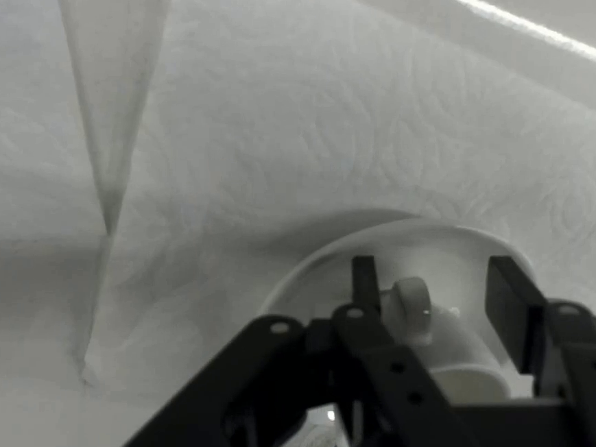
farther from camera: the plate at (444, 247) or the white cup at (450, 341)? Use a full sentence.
Of the plate at (444, 247) and the white cup at (450, 341), the camera is farther from the plate.
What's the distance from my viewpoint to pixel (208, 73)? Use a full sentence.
The scene depth at pixel (208, 73) is 5.8 inches.
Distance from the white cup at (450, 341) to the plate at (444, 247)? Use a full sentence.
Measured point to point, the plate at (444, 247) and the white cup at (450, 341) are 1.6 inches apart.
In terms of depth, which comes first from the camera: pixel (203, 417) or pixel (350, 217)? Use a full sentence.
Comparing how far pixel (203, 417) and pixel (350, 217) are from the camera, the nearer is pixel (203, 417).
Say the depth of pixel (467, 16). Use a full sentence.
The scene depth at pixel (467, 16) is 5.7 inches.
